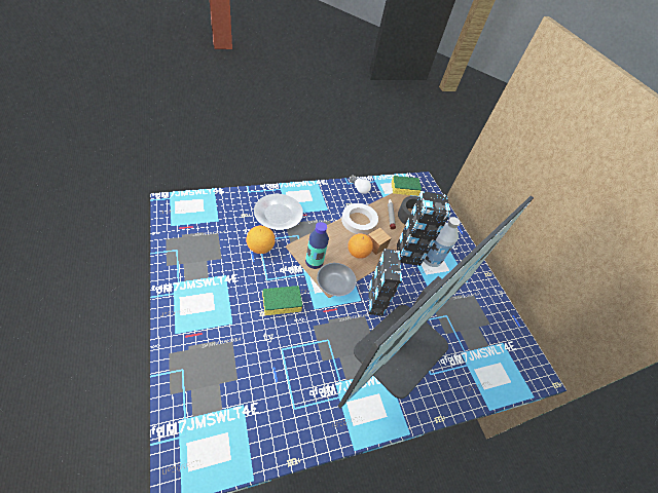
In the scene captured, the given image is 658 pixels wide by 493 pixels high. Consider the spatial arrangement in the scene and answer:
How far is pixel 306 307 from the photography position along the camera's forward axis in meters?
1.00

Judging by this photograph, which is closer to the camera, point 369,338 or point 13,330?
point 369,338

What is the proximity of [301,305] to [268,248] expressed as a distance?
19.8cm

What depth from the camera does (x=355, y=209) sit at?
4.038 ft

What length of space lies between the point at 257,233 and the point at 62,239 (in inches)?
55.04

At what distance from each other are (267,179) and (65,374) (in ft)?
4.70

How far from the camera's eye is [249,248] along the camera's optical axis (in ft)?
3.48

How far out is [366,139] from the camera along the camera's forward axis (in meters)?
2.77

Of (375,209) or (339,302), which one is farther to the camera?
(375,209)

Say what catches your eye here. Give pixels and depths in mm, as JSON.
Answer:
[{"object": "bottle", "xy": [317, 247], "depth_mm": 1002}, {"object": "sponge", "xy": [282, 300], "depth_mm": 968}]

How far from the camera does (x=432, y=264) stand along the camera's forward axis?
1.15m

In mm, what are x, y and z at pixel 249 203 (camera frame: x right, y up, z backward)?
(-257, 137, -1205)

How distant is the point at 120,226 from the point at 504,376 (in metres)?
1.89

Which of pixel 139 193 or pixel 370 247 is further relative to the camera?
pixel 139 193

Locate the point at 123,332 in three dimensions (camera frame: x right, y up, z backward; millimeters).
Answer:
(-890, -373, -1623)

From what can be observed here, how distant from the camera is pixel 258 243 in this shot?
1.03 meters

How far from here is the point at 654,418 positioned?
173.7 centimetres

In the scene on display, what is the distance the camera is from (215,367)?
0.87 m
